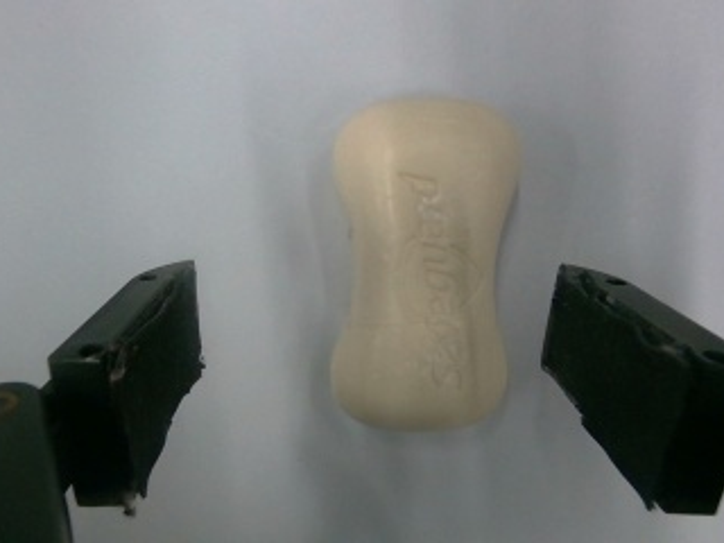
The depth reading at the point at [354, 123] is 132 mm.
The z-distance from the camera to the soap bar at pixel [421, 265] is 128 mm.
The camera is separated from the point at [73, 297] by 152 mm.
